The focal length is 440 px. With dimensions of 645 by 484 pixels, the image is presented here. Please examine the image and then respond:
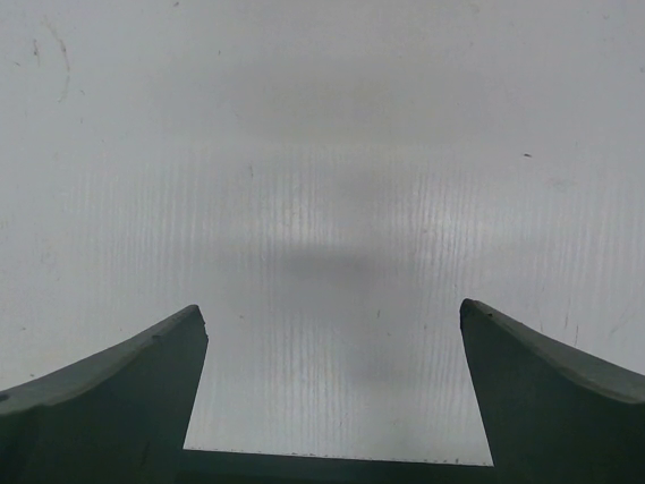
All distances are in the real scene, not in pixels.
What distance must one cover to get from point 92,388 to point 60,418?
11 millimetres

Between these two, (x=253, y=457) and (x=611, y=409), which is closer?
(x=611, y=409)

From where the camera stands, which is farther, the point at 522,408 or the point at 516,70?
the point at 516,70

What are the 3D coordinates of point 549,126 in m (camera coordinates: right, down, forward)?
(0.123, -0.063, 0.237)

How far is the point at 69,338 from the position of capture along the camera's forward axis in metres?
0.264

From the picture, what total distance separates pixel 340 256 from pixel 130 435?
166mm

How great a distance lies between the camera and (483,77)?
23.9 centimetres

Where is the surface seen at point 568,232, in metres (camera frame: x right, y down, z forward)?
(0.136, -0.005, 0.238)

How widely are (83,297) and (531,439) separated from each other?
0.252 metres

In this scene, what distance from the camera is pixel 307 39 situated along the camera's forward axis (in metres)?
0.246

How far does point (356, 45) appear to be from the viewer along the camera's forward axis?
0.244 m

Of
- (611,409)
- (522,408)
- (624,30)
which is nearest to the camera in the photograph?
(611,409)

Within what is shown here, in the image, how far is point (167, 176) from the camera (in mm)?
255

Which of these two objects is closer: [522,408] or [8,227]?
[522,408]

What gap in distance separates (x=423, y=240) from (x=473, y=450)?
125 mm

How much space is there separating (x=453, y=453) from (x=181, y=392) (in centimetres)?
18.7

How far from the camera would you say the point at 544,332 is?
0.792ft

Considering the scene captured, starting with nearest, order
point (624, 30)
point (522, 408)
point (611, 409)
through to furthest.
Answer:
point (611, 409)
point (522, 408)
point (624, 30)

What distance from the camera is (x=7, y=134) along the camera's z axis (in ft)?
0.859

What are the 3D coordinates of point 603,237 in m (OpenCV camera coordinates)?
(0.155, -0.003, 0.237)

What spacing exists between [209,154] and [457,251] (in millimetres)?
149

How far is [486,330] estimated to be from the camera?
122 mm

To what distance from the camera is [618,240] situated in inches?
9.31
